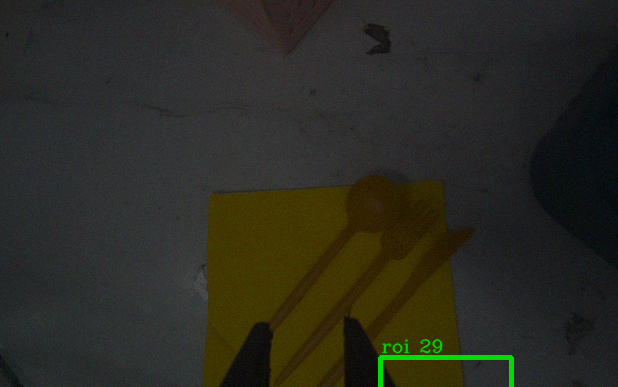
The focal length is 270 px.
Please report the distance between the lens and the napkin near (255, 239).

approx. 23.5 cm

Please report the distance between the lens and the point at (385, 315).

approx. 21.3 cm

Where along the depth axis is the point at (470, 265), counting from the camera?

approx. 21.1 cm

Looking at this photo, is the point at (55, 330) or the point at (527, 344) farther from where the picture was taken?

the point at (55, 330)

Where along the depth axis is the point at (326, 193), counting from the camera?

approx. 23.0 cm

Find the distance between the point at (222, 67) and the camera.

approx. 25.7 cm

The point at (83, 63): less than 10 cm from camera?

no

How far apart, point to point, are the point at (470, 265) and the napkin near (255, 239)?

approx. 17.1 cm

